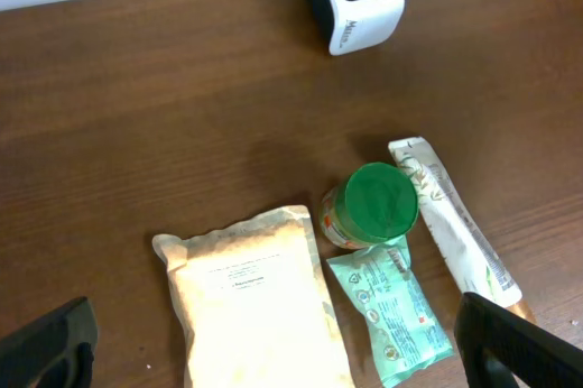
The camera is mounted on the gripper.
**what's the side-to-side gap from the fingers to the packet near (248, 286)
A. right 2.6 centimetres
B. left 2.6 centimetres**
B.

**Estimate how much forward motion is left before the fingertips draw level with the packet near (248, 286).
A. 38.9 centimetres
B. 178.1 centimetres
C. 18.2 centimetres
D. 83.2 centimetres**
C.

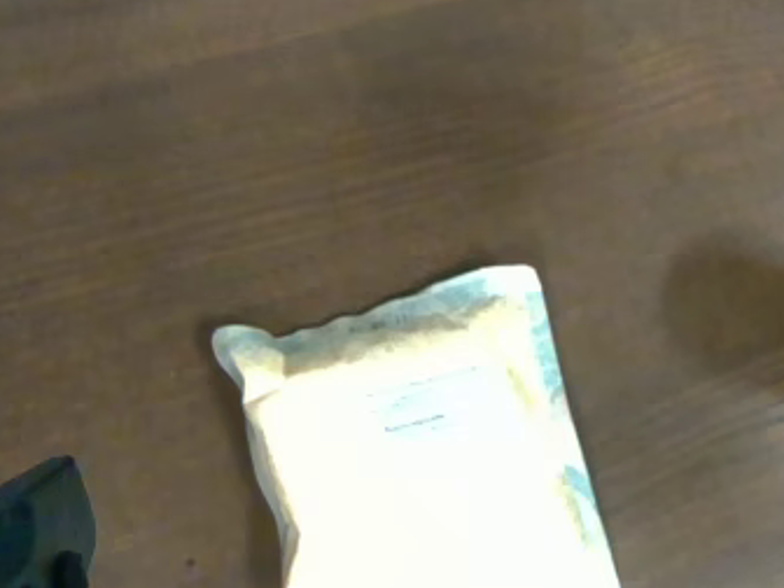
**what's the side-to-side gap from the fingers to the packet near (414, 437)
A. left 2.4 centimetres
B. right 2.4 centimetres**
A.

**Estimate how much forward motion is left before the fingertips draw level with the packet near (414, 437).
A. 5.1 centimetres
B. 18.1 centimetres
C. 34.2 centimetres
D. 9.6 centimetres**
B.

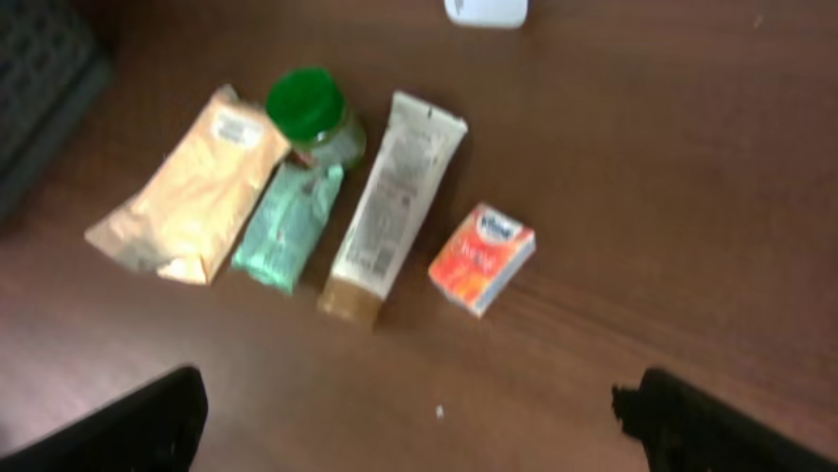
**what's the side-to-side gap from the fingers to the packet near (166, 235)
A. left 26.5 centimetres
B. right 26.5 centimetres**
A.

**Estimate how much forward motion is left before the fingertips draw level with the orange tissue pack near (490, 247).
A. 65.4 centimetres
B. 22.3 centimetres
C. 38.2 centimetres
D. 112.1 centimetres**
B.

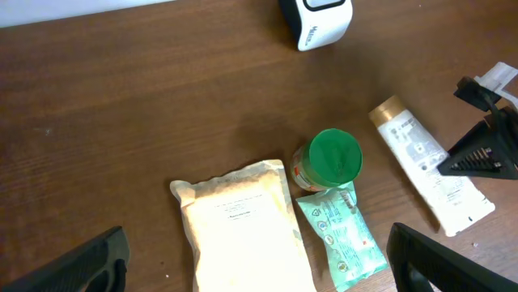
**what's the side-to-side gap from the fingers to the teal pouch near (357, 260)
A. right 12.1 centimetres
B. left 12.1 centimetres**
A.

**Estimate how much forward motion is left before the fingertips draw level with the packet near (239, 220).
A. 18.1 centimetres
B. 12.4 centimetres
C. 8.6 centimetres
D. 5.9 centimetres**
A.

